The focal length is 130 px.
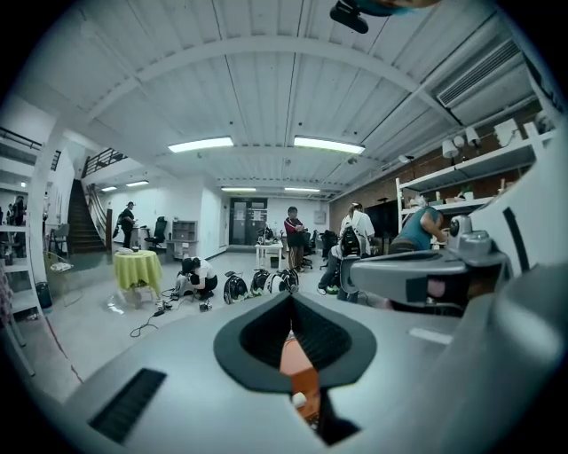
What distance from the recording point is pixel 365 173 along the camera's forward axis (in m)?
3.564

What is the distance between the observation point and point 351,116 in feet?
5.410

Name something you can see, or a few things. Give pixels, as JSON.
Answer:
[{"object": "orange box", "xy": [296, 372]}]

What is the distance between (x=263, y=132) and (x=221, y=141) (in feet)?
2.715

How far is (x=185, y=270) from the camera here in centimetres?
149.5

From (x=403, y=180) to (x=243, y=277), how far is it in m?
4.155

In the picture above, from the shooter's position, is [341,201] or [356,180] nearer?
[356,180]

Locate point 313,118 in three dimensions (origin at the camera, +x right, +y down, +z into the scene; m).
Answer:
(0.422, -1.744, 1.810)

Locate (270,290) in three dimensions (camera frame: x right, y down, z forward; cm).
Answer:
(-25.3, 94.5, 183.9)

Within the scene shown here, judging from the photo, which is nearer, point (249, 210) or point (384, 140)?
point (384, 140)

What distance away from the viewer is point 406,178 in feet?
7.060

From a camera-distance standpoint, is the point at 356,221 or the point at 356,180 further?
the point at 356,180

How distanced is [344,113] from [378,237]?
2.467 meters

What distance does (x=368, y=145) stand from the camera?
2.320 m

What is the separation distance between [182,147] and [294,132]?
6.676ft

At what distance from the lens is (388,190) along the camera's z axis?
2.713 metres

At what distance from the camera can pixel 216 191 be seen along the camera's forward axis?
4.689 meters

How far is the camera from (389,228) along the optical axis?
7.532ft
